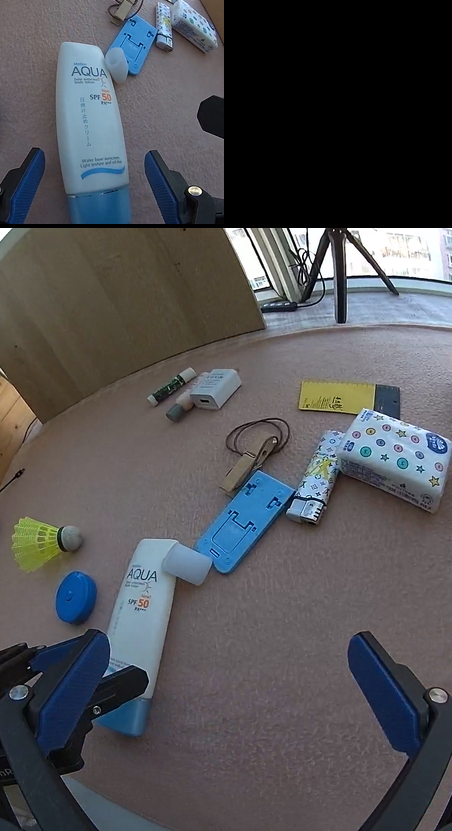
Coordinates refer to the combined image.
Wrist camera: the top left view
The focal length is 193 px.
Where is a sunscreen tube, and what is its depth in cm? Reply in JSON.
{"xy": [90, 124], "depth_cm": 12.4}
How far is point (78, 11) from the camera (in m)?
0.189
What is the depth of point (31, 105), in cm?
14.1
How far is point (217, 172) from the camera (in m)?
0.184
